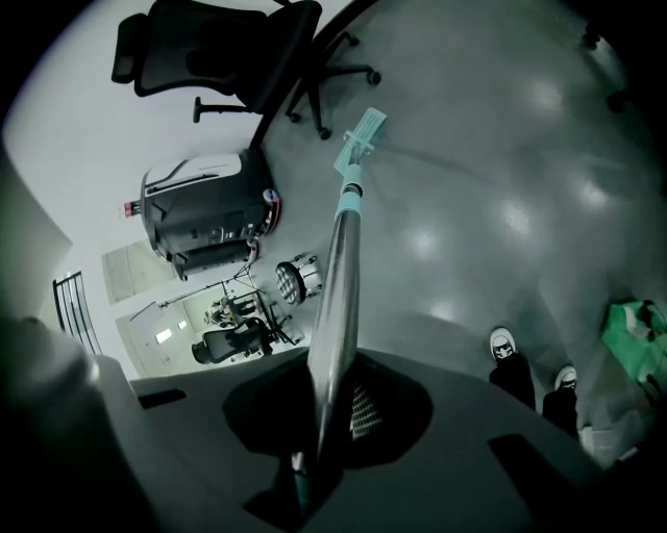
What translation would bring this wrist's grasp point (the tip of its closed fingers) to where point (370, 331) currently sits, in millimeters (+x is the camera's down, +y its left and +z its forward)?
(374, -253, 879)

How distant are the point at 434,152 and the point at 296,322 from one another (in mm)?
1898

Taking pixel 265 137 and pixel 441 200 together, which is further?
pixel 265 137

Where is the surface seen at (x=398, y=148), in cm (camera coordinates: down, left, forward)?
(-51.0, -27.9, 55.1)

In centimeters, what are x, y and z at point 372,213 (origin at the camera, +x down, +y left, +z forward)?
(-26.2, -19.3, 73.8)

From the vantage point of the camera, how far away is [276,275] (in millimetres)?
1178

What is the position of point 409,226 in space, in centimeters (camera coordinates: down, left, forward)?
(-17.9, -33.1, 63.7)

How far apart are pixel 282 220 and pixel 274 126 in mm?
847

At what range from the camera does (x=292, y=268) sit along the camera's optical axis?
1039mm

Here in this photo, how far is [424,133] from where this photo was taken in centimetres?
45.9

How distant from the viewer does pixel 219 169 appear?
959 millimetres

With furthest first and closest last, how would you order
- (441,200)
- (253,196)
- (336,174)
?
(253,196)
(336,174)
(441,200)

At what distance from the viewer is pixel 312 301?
137.7 centimetres

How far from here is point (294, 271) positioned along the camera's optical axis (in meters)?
1.031

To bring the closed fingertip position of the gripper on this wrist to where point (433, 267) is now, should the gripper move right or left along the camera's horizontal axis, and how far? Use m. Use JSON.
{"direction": "right", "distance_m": 0.436}

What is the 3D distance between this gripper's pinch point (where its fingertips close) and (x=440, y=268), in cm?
66.9

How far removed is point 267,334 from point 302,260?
110.8 centimetres

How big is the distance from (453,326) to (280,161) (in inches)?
62.60

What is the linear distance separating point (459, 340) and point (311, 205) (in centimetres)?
115.5

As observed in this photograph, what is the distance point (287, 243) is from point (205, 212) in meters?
0.694

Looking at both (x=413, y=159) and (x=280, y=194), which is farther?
(x=280, y=194)

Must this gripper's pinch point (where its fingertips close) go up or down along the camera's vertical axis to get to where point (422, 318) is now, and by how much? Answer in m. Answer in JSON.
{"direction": "down", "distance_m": 0.201}

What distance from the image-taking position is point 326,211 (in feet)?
3.081

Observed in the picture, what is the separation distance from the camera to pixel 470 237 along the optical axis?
477 millimetres

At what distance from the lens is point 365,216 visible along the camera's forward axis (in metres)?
0.768

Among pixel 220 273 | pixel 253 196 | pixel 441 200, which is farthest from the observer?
pixel 220 273

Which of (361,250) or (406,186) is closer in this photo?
(406,186)
